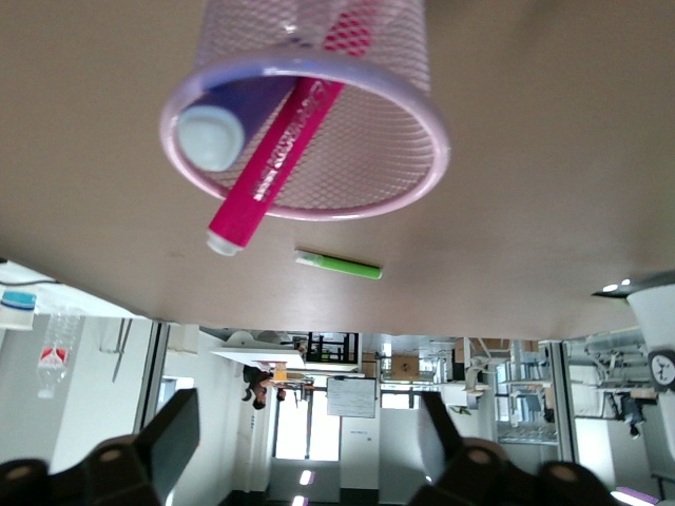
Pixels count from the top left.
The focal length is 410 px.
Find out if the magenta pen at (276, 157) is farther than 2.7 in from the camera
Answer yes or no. Yes
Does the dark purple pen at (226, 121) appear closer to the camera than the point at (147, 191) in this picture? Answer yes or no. Yes
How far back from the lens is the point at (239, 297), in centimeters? The camera is 82.2 cm from the point at (239, 297).
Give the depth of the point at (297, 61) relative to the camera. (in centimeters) Roughly 9.4 cm.
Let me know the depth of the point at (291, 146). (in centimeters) Depth: 14.1 cm.
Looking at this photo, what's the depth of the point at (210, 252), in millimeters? It's 544 mm away.
